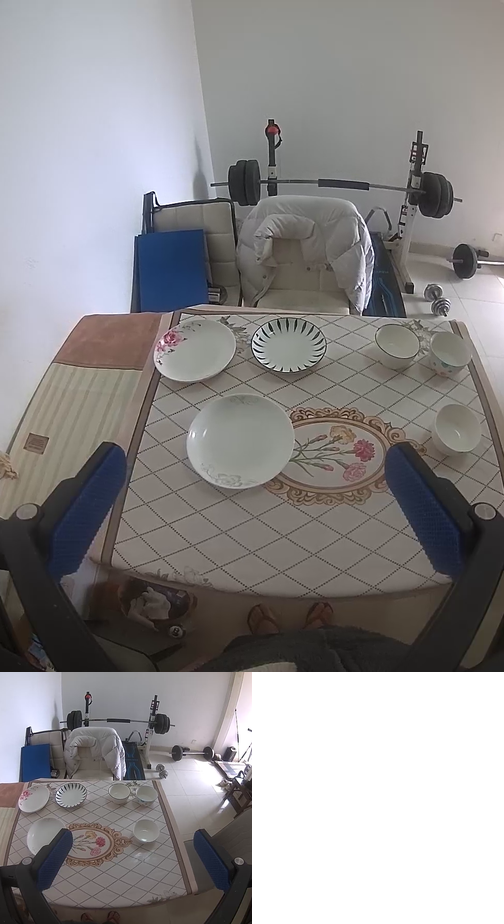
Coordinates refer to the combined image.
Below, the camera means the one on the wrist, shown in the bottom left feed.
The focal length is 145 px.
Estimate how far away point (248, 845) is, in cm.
65.6
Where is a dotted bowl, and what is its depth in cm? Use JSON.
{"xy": [146, 795], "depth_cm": 80.4}
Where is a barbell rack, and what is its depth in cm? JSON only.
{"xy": [120, 720], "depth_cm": 195.0}
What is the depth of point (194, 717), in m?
2.325
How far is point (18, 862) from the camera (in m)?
0.434
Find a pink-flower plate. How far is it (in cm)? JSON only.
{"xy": [33, 798], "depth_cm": 70.7}
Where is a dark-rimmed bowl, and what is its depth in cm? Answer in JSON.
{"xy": [119, 793], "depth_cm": 79.8}
